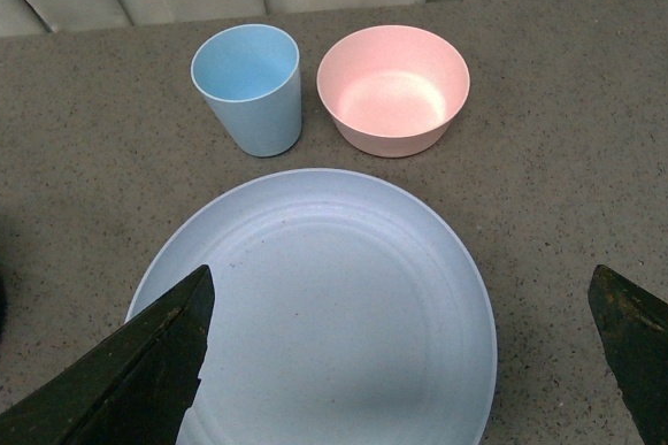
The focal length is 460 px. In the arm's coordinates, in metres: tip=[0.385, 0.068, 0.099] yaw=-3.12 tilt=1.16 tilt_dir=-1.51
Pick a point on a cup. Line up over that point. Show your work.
Cup: at (246, 64)
Where the gripper would land: (396, 419)
Gap right in the picture ~ -0.104 m
Gap up in the picture ~ 0.237 m
Picture right, in the arm's axes = (cos(yaw), sin(yaw)) = (cos(-3.12), sin(-3.12)) = (-1.000, -0.022)
Picture up, in the arm's axes = (-sin(yaw), cos(yaw)) = (0.022, -1.000)
Move = gap right * picture right + gap up * picture up = -0.104 * (-1.000, -0.022) + 0.237 * (0.022, -1.000) = (0.109, -0.235) m
New position = tip + move = (0.385, 0.068) + (0.109, -0.235) = (0.494, -0.167) m
Length of the move = sqrt(0.109**2 + (-0.235)**2) = 0.259 m
Lined up to begin with (within 0.02 m)? 0.259 >= 0.02, so no
